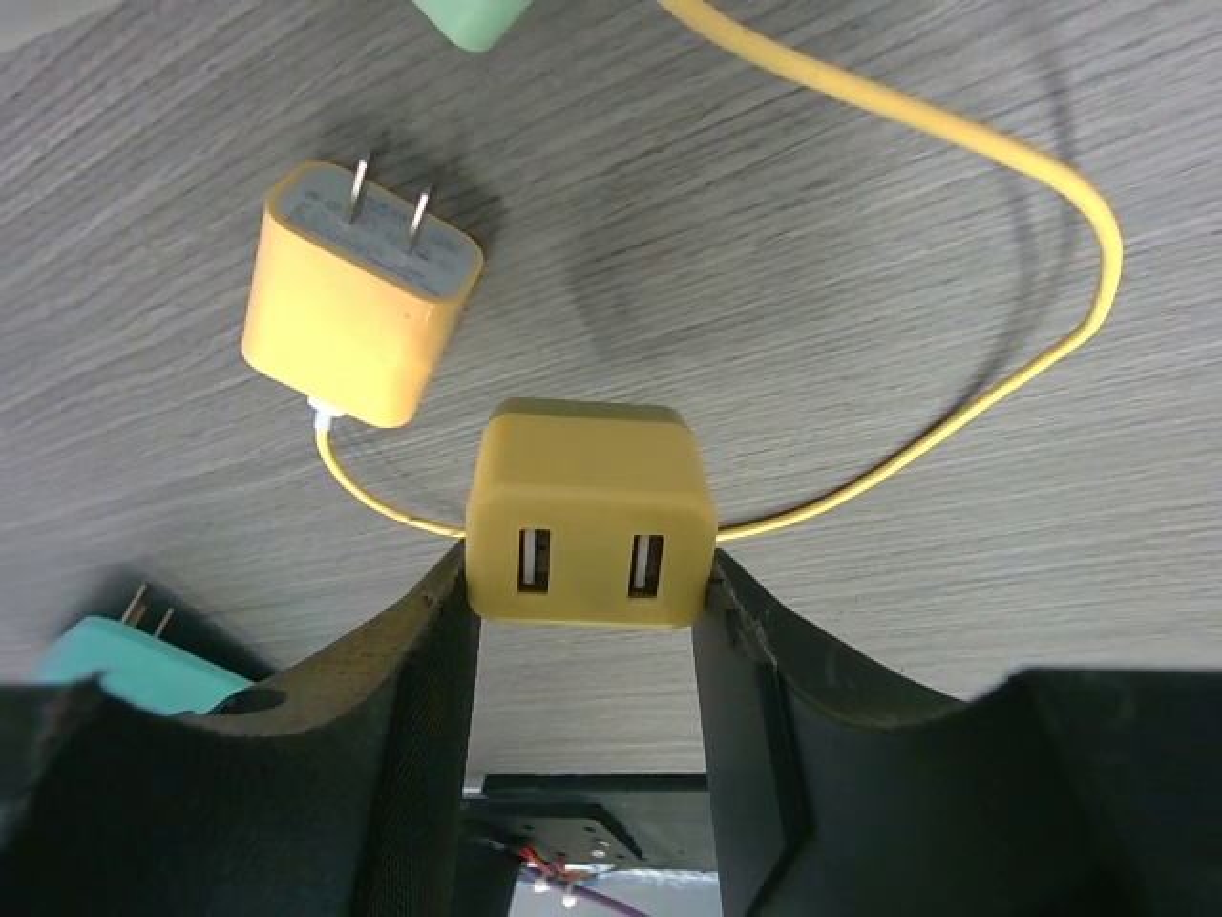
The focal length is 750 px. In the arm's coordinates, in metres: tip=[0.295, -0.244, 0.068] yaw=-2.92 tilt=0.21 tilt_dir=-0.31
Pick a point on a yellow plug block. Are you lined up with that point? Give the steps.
Yellow plug block: at (592, 514)
Spot straight below the gripper: (636, 385)
Error right in the image ≈ 0.003 m
Error up in the image ≈ 0.030 m, ignoring height (the point only appears below the landing spot because of the viewpoint)
Image right, in the arm's axes = (cos(yaw), sin(yaw)) = (cos(-2.92), sin(-2.92)) = (-0.976, -0.220)
Image up, in the arm's axes = (-sin(yaw), cos(yaw)) = (0.220, -0.976)
Move = error right · image right + error up · image up = 0.003 · (-0.976, -0.220) + 0.030 · (0.220, -0.976) = (0.004, -0.030) m
Goal = tip + move = (0.295, -0.244) + (0.004, -0.030) = (0.299, -0.274) m
Length of the move = √(0.004² + (-0.030)²) = 0.030 m
Lined up (within 0.02 m)? 0.030 ≥ 0.02, so no
